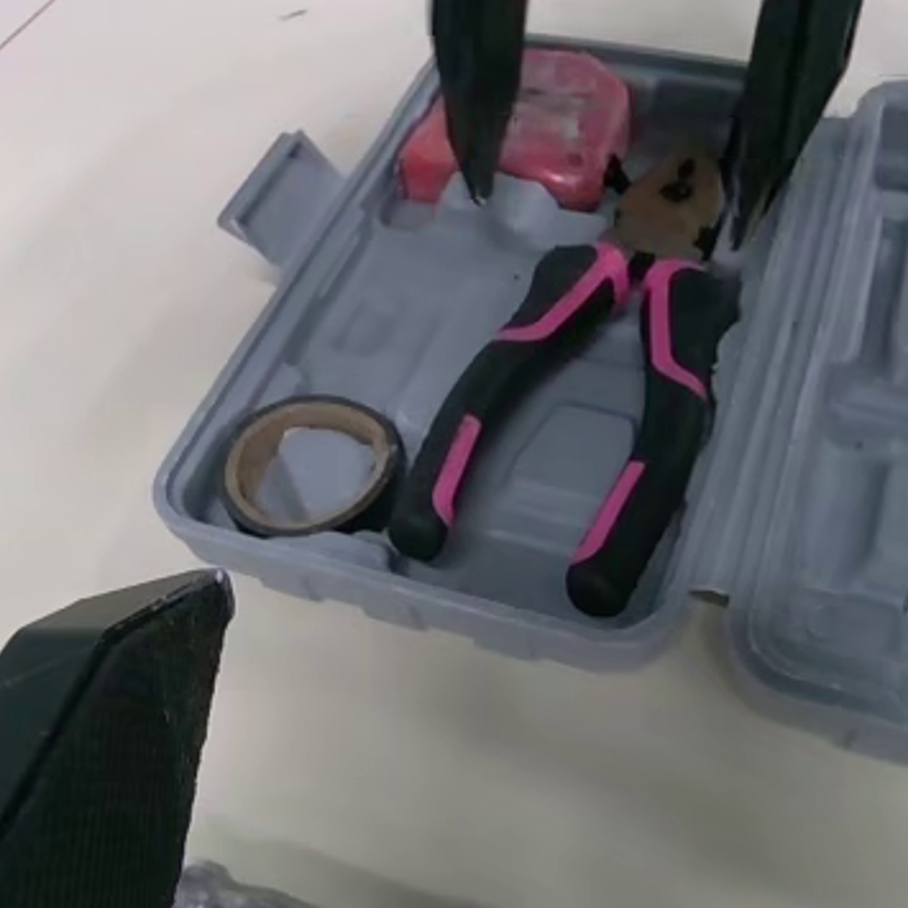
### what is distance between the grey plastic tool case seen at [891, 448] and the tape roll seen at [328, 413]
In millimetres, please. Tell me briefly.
That's roughly 132 mm.

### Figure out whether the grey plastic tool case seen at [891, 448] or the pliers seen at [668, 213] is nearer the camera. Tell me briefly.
That's the grey plastic tool case.

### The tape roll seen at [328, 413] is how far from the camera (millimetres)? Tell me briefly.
Roughly 246 mm.

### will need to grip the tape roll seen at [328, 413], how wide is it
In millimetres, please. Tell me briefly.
42 mm or so.

